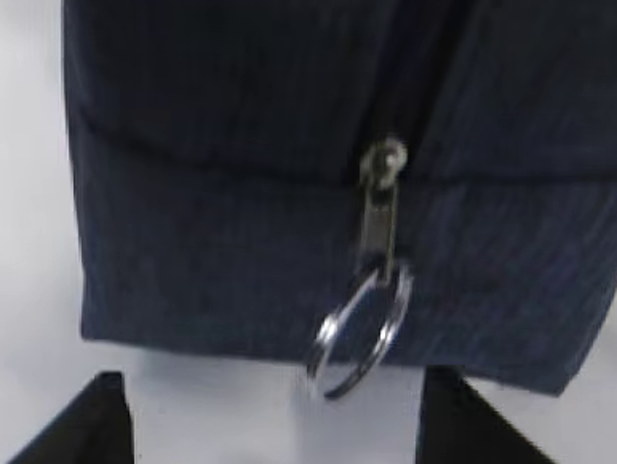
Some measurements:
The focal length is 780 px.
How close are the fingertips to the zipper slider at (386,159), distance-wise? Tell me briefly. Answer: Looks like 44 mm.
